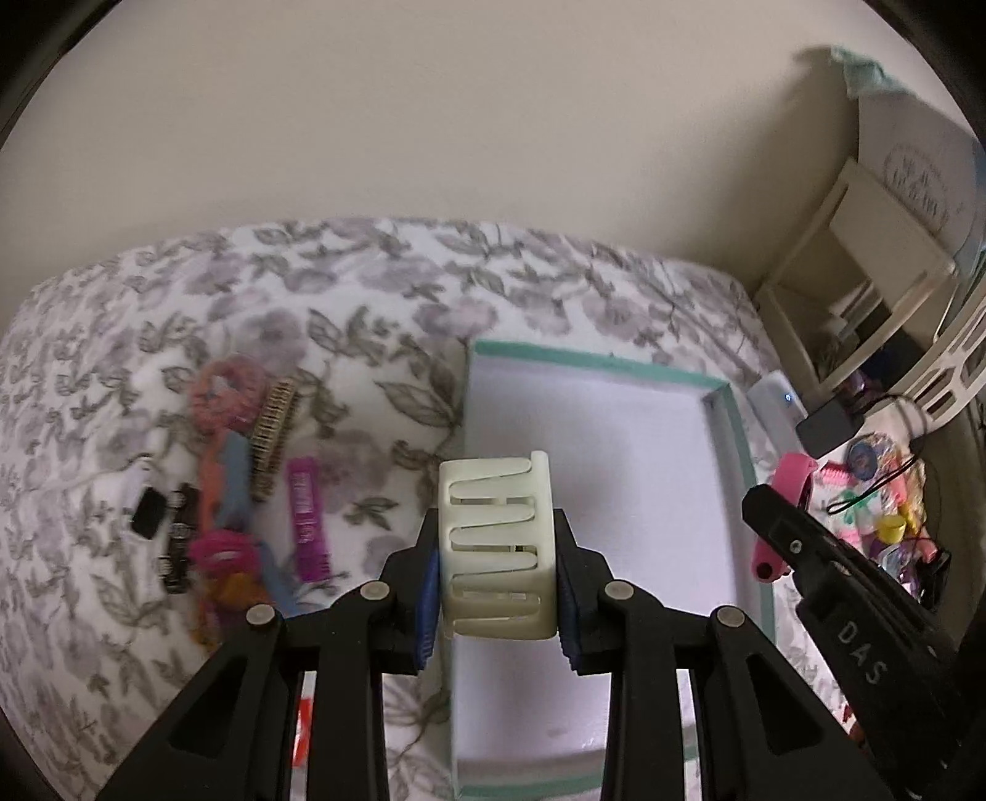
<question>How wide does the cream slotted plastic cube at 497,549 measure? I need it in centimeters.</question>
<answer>Best guess: 3.1 centimeters.</answer>
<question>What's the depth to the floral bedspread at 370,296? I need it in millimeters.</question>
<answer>Close to 307 millimeters.</answer>
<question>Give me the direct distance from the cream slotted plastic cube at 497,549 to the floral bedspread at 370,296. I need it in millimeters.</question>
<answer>I'd say 276 millimeters.</answer>
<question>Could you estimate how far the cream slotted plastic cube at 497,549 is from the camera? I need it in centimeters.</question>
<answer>9.7 centimeters.</answer>
